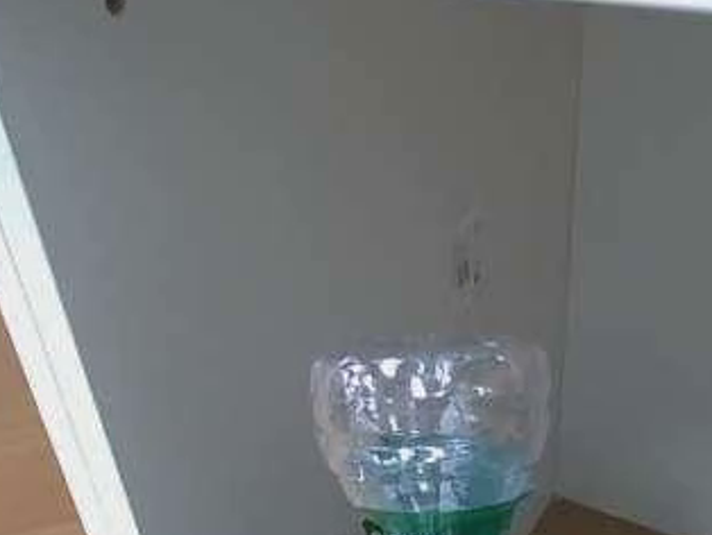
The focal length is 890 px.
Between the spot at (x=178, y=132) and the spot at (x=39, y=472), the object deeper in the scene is the spot at (x=39, y=472).
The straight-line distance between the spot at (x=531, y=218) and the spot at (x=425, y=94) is 22.4 centimeters.
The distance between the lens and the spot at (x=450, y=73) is 52.7 centimeters.
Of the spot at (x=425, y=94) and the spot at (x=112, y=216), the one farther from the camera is the spot at (x=425, y=94).
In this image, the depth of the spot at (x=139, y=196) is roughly 33.7 centimeters.
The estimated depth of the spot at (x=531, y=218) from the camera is 70.1 centimeters.
